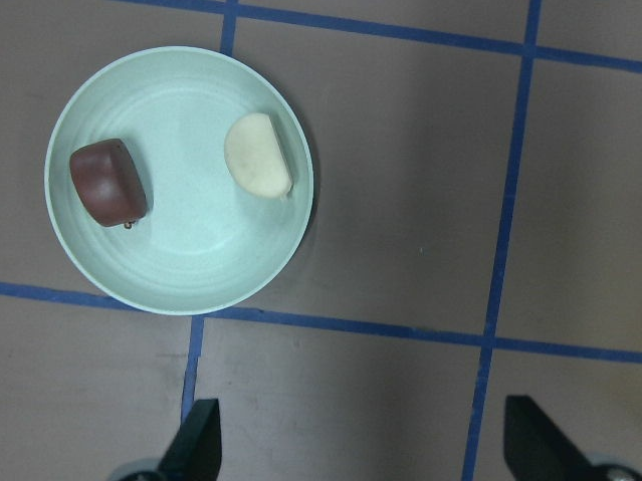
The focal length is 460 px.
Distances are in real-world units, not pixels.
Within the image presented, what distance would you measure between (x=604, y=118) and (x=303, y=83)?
248mm

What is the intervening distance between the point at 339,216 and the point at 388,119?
0.09 metres

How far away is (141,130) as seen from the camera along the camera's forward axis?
36.6cm

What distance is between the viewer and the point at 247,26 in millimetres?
366

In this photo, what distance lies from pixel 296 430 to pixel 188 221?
0.637 ft

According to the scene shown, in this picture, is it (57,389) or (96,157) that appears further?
(57,389)

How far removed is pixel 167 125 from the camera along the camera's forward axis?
0.37 metres

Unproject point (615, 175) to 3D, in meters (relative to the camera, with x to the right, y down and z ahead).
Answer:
(0.244, -0.054, 0.382)

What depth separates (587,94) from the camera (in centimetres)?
37.7

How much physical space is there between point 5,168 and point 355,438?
0.36 meters

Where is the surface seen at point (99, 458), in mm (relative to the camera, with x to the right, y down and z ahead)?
(-183, 180, 384)

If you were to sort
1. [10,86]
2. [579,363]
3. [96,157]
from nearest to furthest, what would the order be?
[96,157] → [10,86] → [579,363]

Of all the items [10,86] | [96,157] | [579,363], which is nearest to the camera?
[96,157]

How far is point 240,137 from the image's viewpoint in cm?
33.3

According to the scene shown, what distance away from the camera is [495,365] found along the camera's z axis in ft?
1.28

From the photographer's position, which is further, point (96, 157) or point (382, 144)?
point (382, 144)

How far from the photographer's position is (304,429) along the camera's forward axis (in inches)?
15.27

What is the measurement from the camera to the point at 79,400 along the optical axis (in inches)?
15.01

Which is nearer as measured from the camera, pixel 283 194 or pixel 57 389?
pixel 283 194

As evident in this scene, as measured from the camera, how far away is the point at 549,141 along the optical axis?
378 mm

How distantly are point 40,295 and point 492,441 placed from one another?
39.2 cm

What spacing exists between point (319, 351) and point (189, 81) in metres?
0.24

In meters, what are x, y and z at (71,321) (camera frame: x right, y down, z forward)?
(-0.202, 0.066, 0.377)
